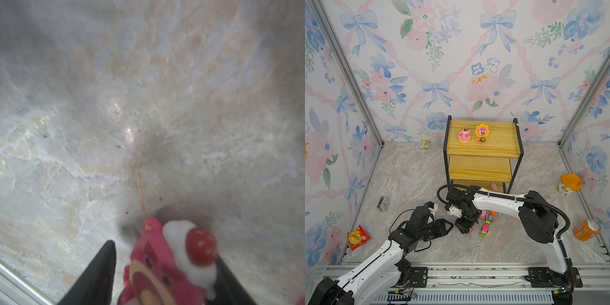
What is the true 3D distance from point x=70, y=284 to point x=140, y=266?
10.7 centimetres.
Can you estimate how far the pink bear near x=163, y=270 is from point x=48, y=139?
7.6 centimetres.
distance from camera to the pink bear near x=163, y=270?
6.8 centimetres.
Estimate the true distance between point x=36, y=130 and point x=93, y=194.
4.0 centimetres.
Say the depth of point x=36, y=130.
8.3 centimetres.
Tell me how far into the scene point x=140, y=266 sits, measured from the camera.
7.4 centimetres.
